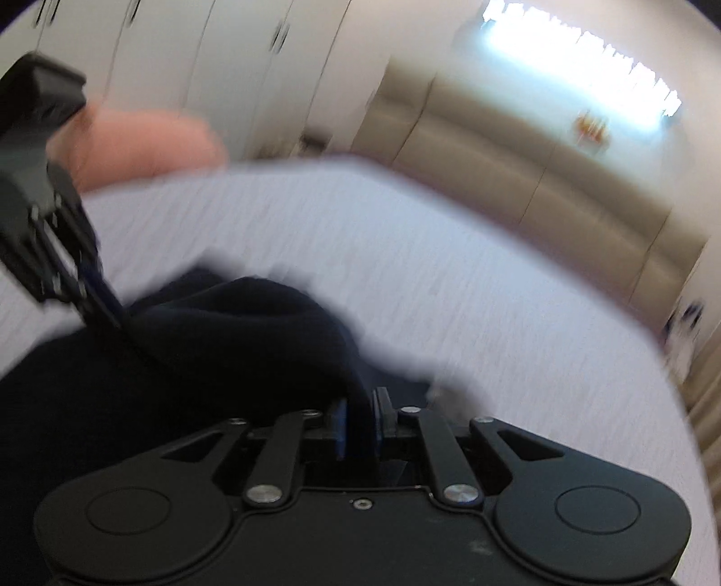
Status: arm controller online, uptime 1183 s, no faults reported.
Tell me how far into the scene the surface at (x=435, y=350) sits, measured from the camera. Give it in inches. Tell me briefly. I'd say 22.3 inches.
Estimate the distance between the camera and the beige padded headboard at (x=518, y=171). Give it in inches. Use a full sentence. The camera is 54.2 inches from the beige padded headboard at (x=518, y=171).
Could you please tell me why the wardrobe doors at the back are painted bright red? The wardrobe doors are actually white, not bright red.
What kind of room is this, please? A bedroom
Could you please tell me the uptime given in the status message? The reported uptime is 1183 s.
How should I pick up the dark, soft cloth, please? Pinch a fold gently and lift slowly.
Give me the depth of the surface at (x=572, y=297). Give it in inches. Tell me briefly. Somewhere near 46.8 inches.
